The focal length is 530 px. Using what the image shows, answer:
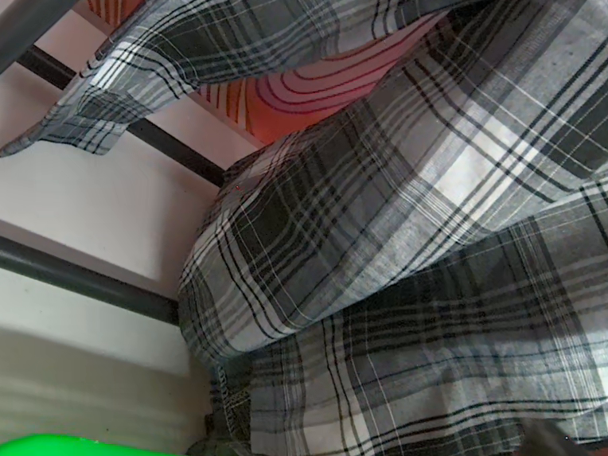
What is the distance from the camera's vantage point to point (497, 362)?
0.34 metres

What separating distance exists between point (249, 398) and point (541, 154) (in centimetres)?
26.3

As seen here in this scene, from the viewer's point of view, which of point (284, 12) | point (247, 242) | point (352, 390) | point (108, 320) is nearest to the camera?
point (284, 12)

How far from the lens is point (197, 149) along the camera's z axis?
59.9 cm

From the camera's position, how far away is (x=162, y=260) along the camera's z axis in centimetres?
49.3

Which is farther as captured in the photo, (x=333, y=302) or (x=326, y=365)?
(x=326, y=365)

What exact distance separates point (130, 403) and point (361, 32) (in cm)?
31.1

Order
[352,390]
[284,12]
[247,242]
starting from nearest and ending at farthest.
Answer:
[284,12]
[352,390]
[247,242]

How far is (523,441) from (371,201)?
8.93 inches

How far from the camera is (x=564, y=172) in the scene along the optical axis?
279 mm

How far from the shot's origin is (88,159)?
0.45 metres

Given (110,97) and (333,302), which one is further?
(110,97)

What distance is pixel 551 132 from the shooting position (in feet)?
0.90

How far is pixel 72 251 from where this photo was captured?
408 mm

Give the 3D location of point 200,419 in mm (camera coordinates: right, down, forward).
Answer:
(-94, 155, 477)

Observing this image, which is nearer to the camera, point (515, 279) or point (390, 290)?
point (515, 279)

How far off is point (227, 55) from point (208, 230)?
13.4 centimetres

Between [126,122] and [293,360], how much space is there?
0.734ft

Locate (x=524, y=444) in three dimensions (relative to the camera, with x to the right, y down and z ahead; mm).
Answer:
(34, 32, 99)

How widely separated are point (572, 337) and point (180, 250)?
33.1cm

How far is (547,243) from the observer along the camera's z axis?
350 millimetres

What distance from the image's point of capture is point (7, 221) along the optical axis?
0.36 metres

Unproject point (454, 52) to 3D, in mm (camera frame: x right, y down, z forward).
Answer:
(81, -93, 306)
